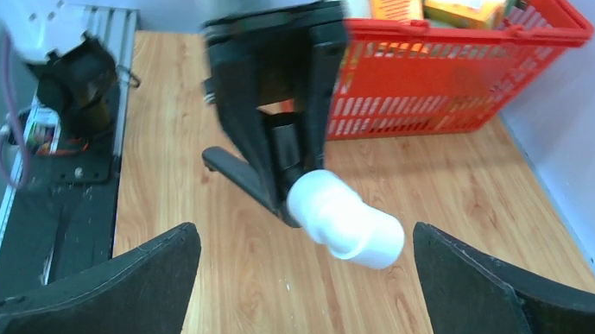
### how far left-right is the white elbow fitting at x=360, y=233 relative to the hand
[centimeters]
3.2 cm to the right

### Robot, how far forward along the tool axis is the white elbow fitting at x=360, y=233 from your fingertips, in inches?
1.0 in

